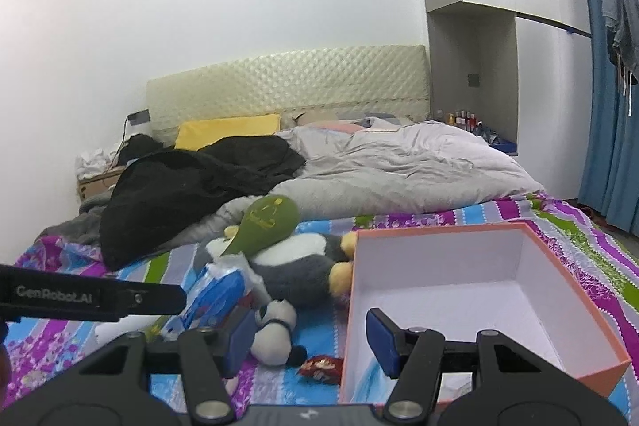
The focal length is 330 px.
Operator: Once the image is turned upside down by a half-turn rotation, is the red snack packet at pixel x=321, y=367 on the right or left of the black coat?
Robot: Left
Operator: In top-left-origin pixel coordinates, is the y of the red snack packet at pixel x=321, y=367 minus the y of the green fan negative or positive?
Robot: Positive
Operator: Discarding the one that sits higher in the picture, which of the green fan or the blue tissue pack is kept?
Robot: The blue tissue pack
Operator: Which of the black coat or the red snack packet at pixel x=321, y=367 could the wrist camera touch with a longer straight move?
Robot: The black coat
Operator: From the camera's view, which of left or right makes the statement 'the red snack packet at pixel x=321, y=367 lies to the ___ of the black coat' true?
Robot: Right
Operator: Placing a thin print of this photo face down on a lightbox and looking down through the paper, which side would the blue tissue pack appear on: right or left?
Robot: Right
